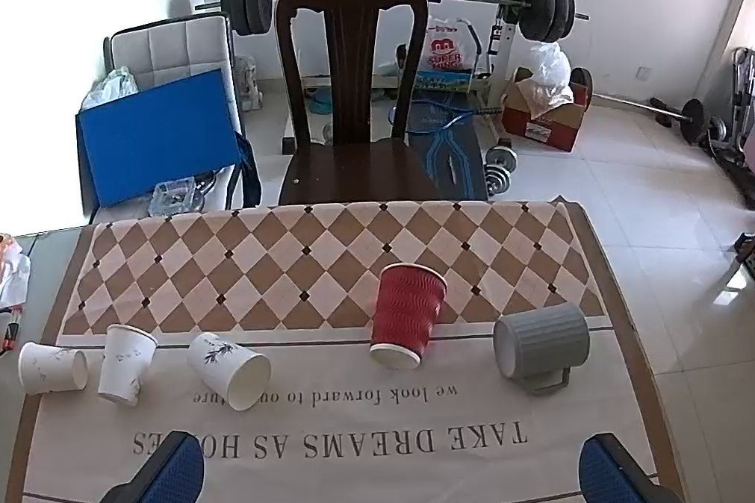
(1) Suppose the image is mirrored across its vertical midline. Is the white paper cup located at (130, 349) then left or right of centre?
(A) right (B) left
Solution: A
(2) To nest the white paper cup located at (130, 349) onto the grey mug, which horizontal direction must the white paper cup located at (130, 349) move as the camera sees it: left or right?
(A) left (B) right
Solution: B
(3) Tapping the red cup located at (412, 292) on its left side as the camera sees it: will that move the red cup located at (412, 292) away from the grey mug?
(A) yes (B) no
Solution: B
